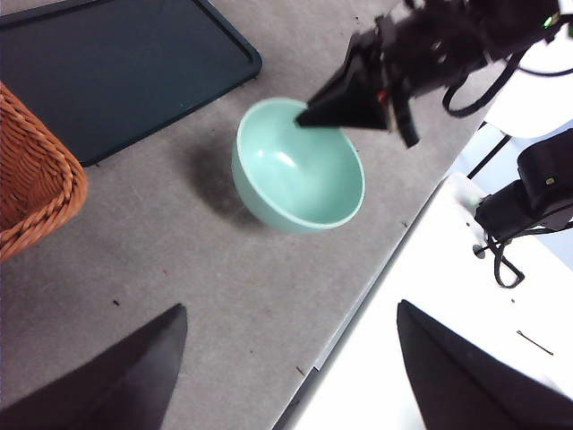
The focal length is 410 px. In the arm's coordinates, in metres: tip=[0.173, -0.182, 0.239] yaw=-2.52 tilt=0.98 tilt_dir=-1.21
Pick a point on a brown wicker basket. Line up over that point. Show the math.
Brown wicker basket: pixel (42, 178)
Where the gripper would land: (186, 412)
Gap right in the image ≈ -0.127 m
Gap up in the image ≈ 0.137 m
Image right, in the arm's axes = (cos(yaw), sin(yaw)) = (cos(-2.52), sin(-2.52)) = (-0.813, -0.582)
Image up, in the arm's axes = (-sin(yaw), cos(yaw)) = (0.582, -0.813)
Move = gap right × image right + gap up × image up = -0.127 × (-0.813, -0.582) + 0.137 × (0.582, -0.813) = (0.183, -0.037) m
Target = tip + move = (0.173, -0.182) + (0.183, -0.037) = (0.356, -0.219) m
Distance to move = √(0.183² + (-0.037)²) = 0.187 m
Lined up already (within 0.02 m)? 0.187 ≥ 0.02, so no
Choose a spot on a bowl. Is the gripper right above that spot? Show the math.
Bowl: pixel (297, 175)
Where the gripper would land: (186, 412)
Gap right in the image ≈ 0.076 m
Gap up in the image ≈ 0.215 m
Image right, in the arm's axes = (cos(yaw), sin(yaw)) = (cos(-2.52), sin(-2.52)) = (-0.813, -0.582)
Image up, in the arm's axes = (-sin(yaw), cos(yaw)) = (0.582, -0.813)
Move = gap right × image right + gap up × image up = 0.076 × (-0.813, -0.582) + 0.215 × (0.582, -0.813) = (0.063, -0.219) m
Target = tip + move = (0.173, -0.182) + (0.063, -0.219) = (0.236, -0.401) m
Distance to move = √(0.063² + (-0.219)²) = 0.228 m
Lined up (within 0.02 m)? 0.228 ≥ 0.02, so no
